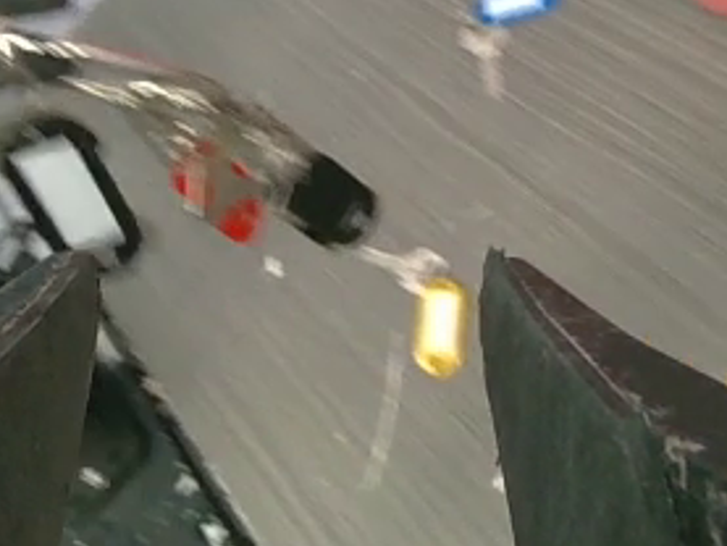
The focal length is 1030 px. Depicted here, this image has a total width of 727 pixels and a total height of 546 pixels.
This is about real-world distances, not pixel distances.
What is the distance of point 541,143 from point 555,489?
17.33 inches

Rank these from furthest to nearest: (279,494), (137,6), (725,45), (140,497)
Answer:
(137,6), (140,497), (279,494), (725,45)

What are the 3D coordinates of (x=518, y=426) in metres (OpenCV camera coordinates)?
(0.018, 0.018, 0.128)

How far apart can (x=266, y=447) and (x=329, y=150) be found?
0.174 meters

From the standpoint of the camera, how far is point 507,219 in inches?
20.88

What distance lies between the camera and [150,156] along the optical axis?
687 mm

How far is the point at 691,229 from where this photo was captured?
18.92 inches

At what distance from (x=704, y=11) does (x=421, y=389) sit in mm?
236

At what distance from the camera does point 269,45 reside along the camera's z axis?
667 millimetres

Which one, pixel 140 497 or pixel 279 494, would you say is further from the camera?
pixel 140 497

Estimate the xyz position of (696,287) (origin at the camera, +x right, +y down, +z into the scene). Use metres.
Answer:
(0.147, 0.005, 0.470)

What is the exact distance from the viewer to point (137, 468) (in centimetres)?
59.2

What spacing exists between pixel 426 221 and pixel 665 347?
0.474 feet

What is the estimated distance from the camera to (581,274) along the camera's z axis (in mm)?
501

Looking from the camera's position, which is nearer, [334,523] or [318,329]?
[334,523]

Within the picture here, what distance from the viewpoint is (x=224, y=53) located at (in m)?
0.686

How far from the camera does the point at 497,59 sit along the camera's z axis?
56.9 cm

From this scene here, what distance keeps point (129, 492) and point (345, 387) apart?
0.473ft

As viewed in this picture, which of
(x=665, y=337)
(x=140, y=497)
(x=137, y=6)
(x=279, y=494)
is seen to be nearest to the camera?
(x=665, y=337)

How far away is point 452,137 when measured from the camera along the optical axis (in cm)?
56.6

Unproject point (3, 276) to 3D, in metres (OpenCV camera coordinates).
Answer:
(-0.205, 0.002, 0.579)

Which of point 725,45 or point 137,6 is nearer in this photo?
point 725,45

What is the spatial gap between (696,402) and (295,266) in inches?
19.77
